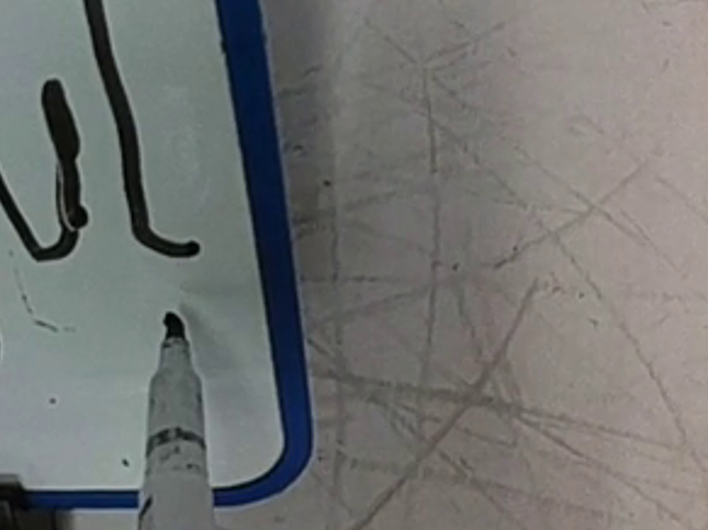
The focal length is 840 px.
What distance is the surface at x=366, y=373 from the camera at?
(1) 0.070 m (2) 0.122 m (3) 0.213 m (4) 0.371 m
3
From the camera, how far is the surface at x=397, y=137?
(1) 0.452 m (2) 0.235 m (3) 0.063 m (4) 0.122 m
2
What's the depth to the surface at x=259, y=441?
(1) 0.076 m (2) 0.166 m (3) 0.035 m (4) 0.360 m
2
